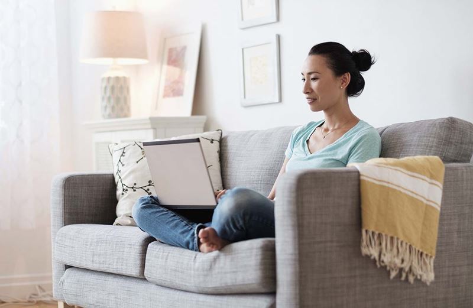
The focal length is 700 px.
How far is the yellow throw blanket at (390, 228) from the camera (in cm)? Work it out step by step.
Edges: (410, 156), (410, 283)
Physical size ≈ 37.1 cm
Apparent size = 283 - 156 = 127 px
Distance = focal length * physical size / apparent size = 700 * 37.1 / 127 = 204.5 cm
